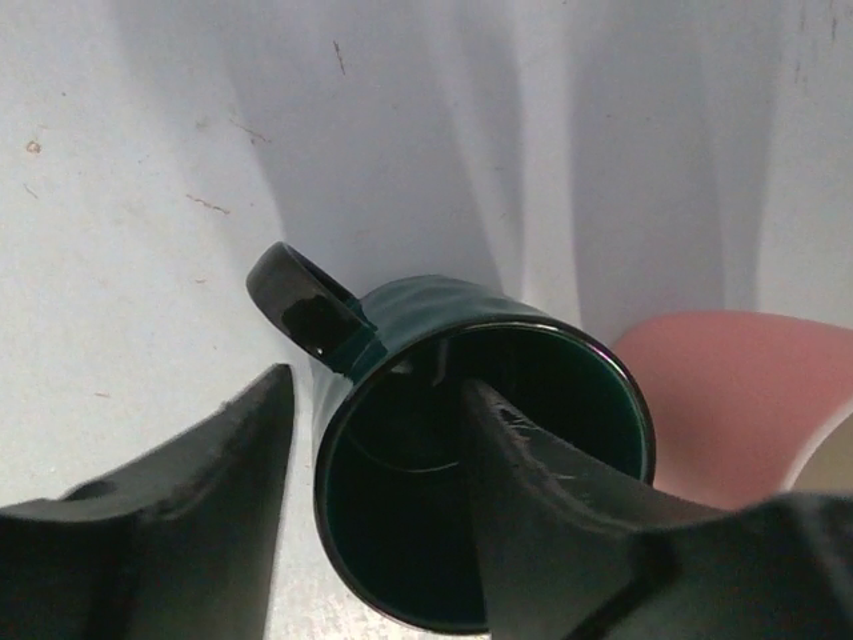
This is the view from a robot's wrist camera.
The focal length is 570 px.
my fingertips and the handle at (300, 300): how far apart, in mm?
32 mm

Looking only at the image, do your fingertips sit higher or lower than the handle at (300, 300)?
lower

